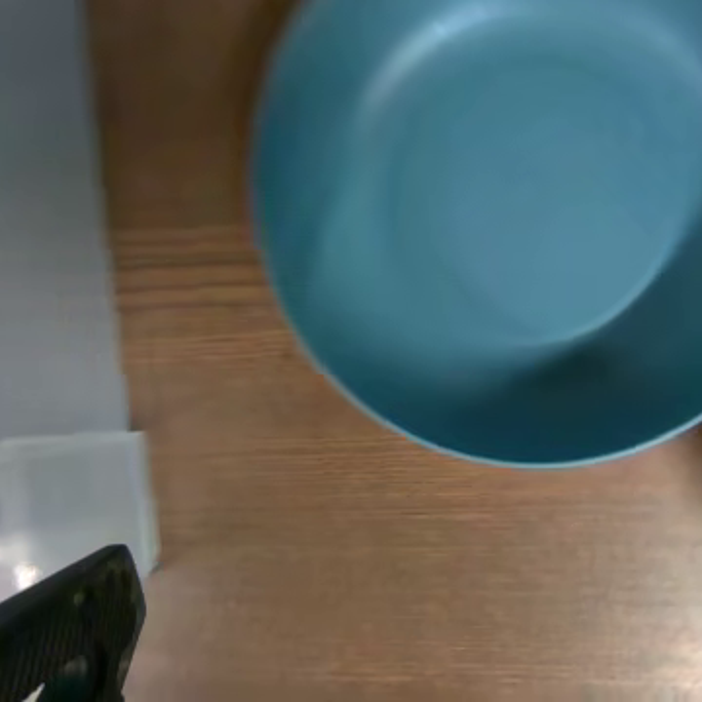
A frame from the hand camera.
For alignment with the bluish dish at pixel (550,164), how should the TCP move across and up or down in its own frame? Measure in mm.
43 millimeters to the right and 32 millimeters up

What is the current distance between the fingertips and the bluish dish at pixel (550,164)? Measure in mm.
about 205 millimeters

